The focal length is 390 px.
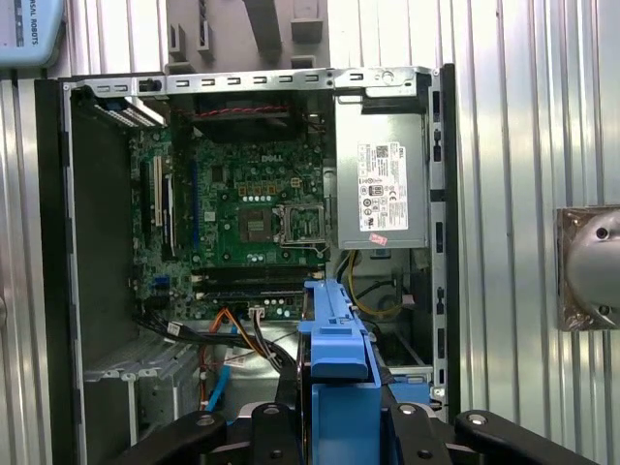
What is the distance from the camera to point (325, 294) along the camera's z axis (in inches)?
8.58

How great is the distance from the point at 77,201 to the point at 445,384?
363 mm

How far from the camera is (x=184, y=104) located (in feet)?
1.126

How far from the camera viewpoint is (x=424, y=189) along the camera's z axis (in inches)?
13.25

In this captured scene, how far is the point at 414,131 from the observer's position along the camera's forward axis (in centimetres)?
33.7

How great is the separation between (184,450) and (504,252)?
1.631 ft

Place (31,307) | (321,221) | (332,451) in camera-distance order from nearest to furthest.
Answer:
(332,451) → (321,221) → (31,307)

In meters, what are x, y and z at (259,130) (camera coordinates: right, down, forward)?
(-0.048, -0.105, 0.380)

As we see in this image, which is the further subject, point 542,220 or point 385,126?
point 542,220

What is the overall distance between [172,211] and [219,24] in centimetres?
25.8

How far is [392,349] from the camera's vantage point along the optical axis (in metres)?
0.408

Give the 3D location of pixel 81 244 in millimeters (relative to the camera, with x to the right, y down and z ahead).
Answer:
(-206, 7, 348)

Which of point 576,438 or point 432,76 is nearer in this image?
point 432,76

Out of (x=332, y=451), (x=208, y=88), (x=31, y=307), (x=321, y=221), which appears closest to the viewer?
(x=332, y=451)

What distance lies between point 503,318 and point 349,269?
0.223 m

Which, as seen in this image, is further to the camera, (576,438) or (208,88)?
(576,438)

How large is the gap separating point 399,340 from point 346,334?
12.55 inches

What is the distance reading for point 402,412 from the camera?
113 mm

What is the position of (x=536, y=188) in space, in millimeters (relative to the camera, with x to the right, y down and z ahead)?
(298, -63, 497)

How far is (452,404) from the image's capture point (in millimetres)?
331

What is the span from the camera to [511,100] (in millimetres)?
495

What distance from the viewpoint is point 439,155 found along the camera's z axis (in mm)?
328

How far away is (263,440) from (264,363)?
0.409m
